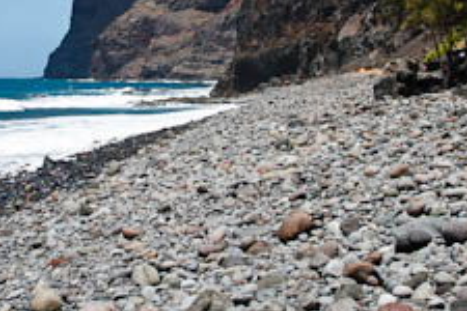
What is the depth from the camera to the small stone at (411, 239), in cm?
549.6
